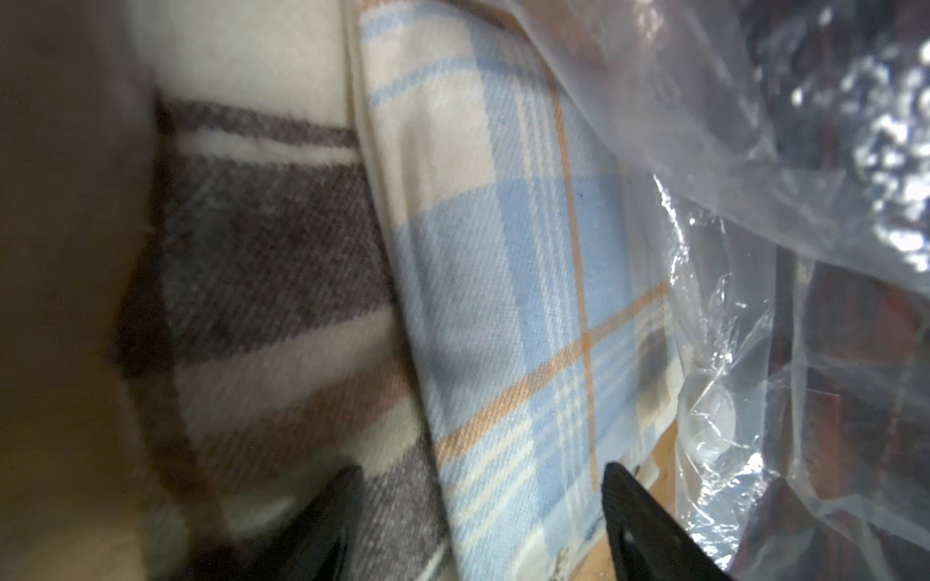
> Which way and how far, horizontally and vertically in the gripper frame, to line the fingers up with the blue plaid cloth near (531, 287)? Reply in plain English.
To center the blue plaid cloth near (531, 287) on the tool axis, the gripper moves 2.4 cm right and 3.2 cm up.
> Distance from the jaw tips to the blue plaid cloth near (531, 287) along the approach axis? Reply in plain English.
The blue plaid cloth near (531, 287) is 5.0 cm ahead.
